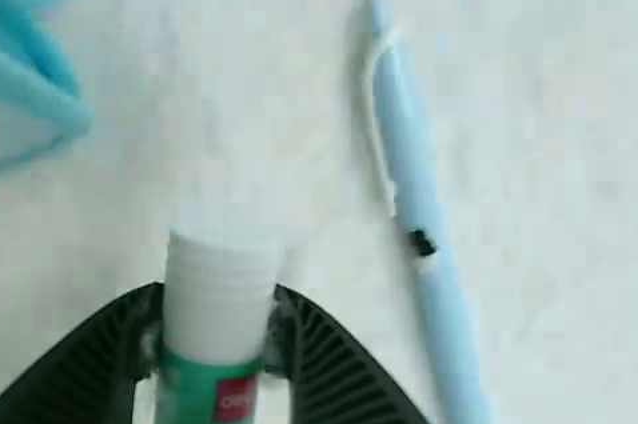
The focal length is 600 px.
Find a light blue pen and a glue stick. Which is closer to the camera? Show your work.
Light blue pen: pixel (399, 124), depth ≈ 23.5 cm
Glue stick: pixel (220, 267), depth ≈ 12.4 cm
Compare the depths: 12.4 < 23.5
Answer: glue stick
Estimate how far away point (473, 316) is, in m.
0.246
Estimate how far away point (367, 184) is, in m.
0.242
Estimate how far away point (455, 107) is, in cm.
23.9
